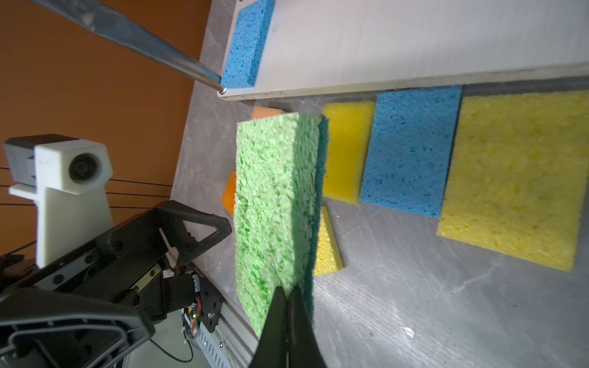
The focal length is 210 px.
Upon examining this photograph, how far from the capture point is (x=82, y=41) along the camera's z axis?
470 mm

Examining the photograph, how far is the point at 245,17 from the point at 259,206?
1.091 feet

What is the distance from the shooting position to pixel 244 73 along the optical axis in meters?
0.305

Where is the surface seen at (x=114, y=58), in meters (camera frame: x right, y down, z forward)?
(-0.429, -0.279, 0.512)

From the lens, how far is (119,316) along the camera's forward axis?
107 mm

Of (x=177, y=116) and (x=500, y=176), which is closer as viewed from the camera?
(x=500, y=176)

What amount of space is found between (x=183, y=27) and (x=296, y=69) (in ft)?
1.751

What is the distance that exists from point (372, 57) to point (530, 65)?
108 mm

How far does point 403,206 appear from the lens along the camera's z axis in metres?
0.210

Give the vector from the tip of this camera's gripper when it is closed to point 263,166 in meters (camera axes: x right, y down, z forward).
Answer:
(-0.011, -0.056, 0.010)

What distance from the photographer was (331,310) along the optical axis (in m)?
0.260

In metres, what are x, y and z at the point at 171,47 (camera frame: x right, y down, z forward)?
(-0.166, -0.174, 0.295)

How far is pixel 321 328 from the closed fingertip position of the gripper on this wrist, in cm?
21.9

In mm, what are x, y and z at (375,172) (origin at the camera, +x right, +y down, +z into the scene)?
(98, -6, 230)

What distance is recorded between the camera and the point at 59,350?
116 millimetres

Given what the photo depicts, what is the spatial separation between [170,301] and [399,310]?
40.0 cm

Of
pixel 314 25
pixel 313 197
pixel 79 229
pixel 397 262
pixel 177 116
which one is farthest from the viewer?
pixel 177 116

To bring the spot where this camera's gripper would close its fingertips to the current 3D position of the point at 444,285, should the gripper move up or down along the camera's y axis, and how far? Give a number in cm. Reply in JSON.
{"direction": "down", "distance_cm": 4.5}

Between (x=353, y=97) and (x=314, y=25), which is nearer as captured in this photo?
(x=314, y=25)

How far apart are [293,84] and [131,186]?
0.597 m

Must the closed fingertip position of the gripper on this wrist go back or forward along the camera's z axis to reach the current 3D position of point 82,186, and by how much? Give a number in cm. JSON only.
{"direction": "forward", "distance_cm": 5.8}

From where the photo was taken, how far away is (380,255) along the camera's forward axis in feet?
0.762

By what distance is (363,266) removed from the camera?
9.53 inches

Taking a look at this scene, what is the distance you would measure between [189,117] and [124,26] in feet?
1.168

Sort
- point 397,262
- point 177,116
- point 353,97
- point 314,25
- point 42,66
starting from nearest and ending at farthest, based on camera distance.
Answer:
point 397,262 → point 314,25 → point 353,97 → point 42,66 → point 177,116

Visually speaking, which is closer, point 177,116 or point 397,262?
point 397,262

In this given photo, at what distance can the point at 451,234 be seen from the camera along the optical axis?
0.603 ft
